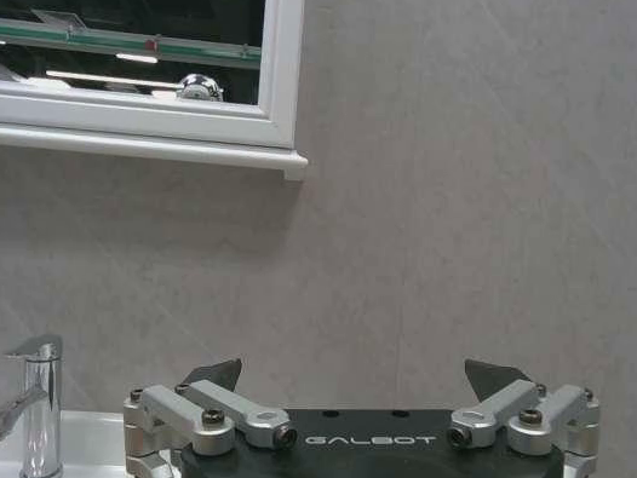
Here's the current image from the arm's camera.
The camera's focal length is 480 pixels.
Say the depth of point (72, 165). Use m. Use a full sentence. The camera sees point (72, 165) at a depth of 0.668m.
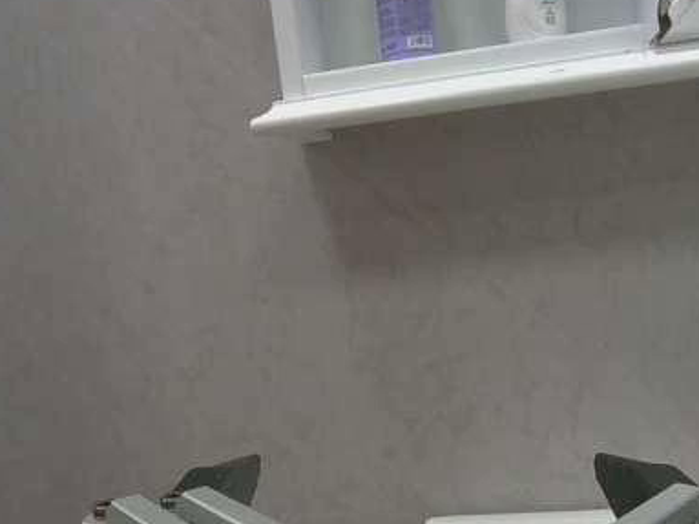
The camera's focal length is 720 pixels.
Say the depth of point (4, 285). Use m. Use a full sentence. The camera sees point (4, 285) at a depth of 0.730m.
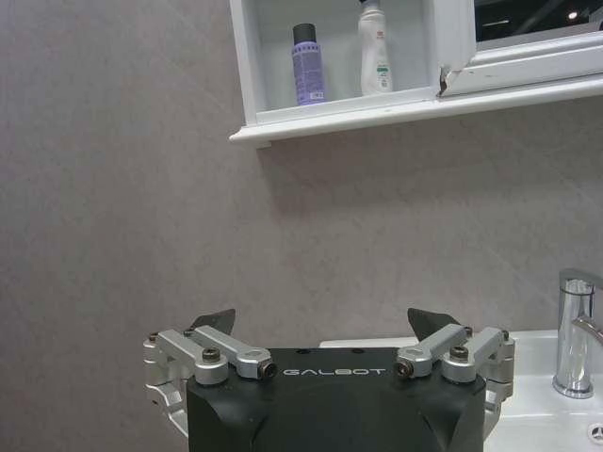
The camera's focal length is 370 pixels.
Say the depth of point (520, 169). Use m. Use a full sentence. The camera sees point (520, 169) at a depth of 0.573m.
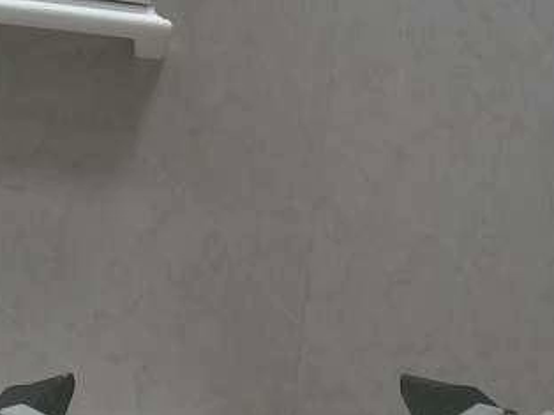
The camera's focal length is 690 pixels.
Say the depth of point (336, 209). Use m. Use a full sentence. The camera sees point (336, 209) at a depth of 0.680m.
